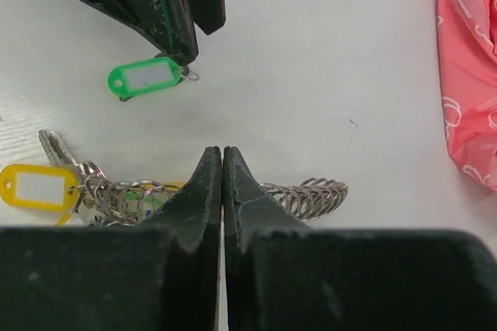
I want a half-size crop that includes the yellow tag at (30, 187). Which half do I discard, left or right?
Right.
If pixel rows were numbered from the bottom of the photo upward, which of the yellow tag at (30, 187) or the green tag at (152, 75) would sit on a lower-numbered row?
The yellow tag.
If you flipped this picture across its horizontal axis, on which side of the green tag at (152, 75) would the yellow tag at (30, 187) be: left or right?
Left.
